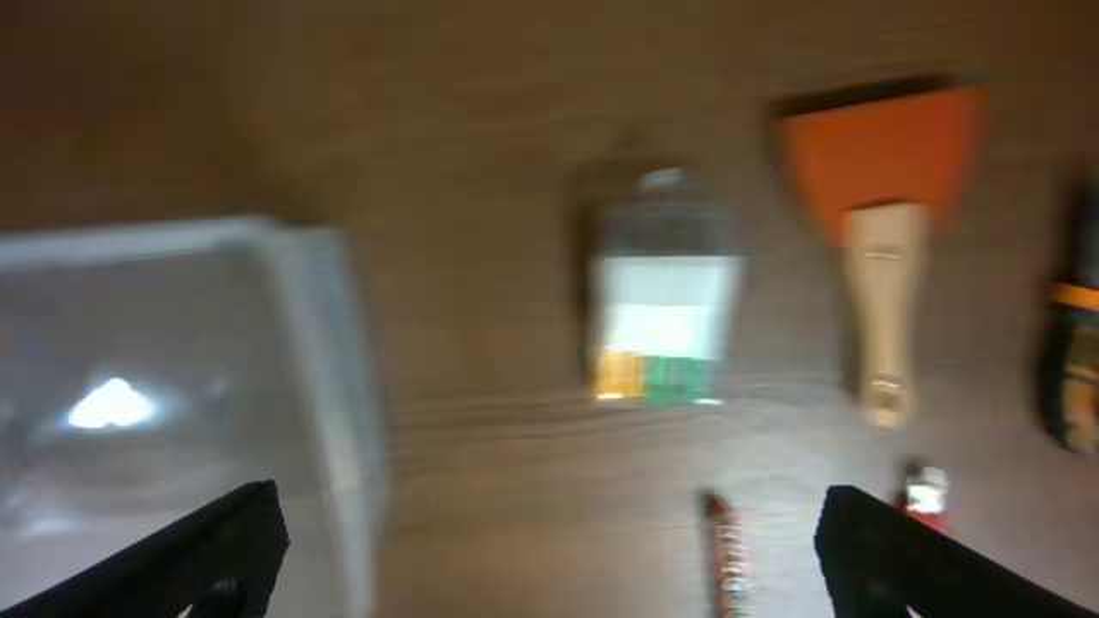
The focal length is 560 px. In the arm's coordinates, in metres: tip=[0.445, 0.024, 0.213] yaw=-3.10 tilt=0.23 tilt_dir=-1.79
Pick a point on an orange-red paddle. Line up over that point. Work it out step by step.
Orange-red paddle: pixel (880, 153)
Spot straight below the gripper: (522, 287)
Gap right in the picture: about 0.190 m
Gap up in the picture: about 0.074 m
Picture right, in the arm's axes = (cos(yaw), sin(yaw)) = (cos(-3.10), sin(-3.10)) = (-0.999, -0.042)
Picture up, in the arm's axes = (-sin(yaw), cos(yaw)) = (0.042, -0.999)
Move = gap right * picture right + gap up * picture up = 0.190 * (-0.999, -0.042) + 0.074 * (0.042, -0.999) = (-0.187, -0.082) m
Target = tip + move = (0.445, 0.024) + (-0.187, -0.082) = (0.258, -0.058) m
Length of the move = sqrt((-0.187)^2 + (-0.082)^2) = 0.204 m
Lined up already (within 0.02 m)? 0.204 >= 0.02, so no
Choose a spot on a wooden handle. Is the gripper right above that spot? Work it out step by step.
Wooden handle: pixel (886, 229)
Spot straight below the gripper: (522, 287)
Gap right in the picture: about 0.195 m
Gap up in the picture: about 0.035 m
Picture right, in the arm's axes = (cos(yaw), sin(yaw)) = (cos(-3.10), sin(-3.10)) = (-0.999, -0.042)
Picture up, in the arm's axes = (-sin(yaw), cos(yaw)) = (0.042, -0.999)
Move = gap right * picture right + gap up * picture up = 0.195 * (-0.999, -0.042) + 0.035 * (0.042, -0.999) = (-0.193, -0.043) m
Target = tip + move = (0.445, 0.024) + (-0.193, -0.043) = (0.252, -0.019) m
Length of the move = sqrt((-0.193)^2 + (-0.043)^2) = 0.198 m
Lined up (within 0.02 m)? 0.198 >= 0.02, so no
